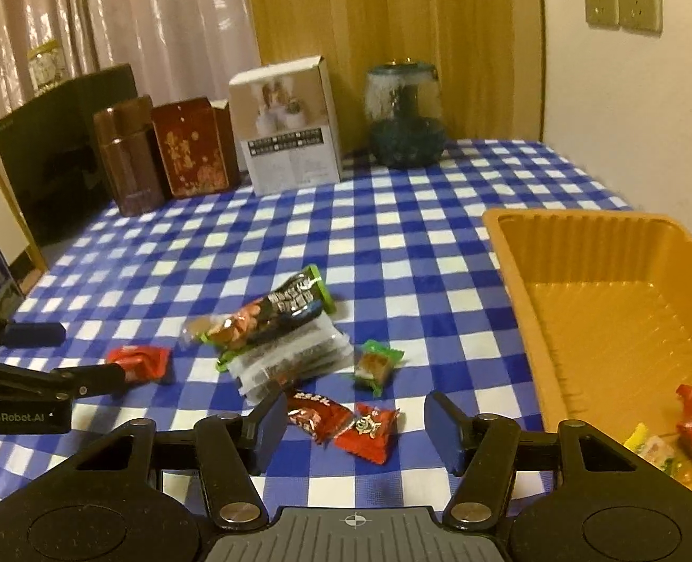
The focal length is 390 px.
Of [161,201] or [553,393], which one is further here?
[161,201]

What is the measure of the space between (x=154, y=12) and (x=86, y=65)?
0.34 m

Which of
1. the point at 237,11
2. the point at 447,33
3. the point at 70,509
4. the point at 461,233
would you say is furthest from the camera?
the point at 237,11

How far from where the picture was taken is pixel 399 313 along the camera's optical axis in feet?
1.07

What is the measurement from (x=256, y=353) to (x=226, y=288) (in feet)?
0.45

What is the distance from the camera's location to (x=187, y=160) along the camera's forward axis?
0.58 metres

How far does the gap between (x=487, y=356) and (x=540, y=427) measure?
2.81 inches

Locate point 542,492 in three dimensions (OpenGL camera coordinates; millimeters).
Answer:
(110, -116, -176)

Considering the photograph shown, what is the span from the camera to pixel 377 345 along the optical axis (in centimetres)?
28.0

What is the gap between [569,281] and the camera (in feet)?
1.06

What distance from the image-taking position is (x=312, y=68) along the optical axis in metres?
0.47

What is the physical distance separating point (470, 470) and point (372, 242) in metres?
0.37

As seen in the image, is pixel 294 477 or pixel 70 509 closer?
pixel 70 509

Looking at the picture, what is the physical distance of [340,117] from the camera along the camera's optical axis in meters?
0.65

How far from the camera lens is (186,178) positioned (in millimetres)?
594

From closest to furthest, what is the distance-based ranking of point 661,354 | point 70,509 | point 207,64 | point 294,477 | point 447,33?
point 70,509 → point 294,477 → point 661,354 → point 447,33 → point 207,64

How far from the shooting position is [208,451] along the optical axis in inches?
2.90

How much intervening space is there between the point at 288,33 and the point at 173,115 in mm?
229

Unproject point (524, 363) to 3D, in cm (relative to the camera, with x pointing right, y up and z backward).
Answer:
(12.9, -5.8, -26.1)

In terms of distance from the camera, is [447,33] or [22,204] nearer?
[447,33]

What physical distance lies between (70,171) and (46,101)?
18.7cm

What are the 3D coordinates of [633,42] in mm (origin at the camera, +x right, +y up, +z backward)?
(366, 317, -335)

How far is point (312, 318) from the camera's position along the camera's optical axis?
31.8cm
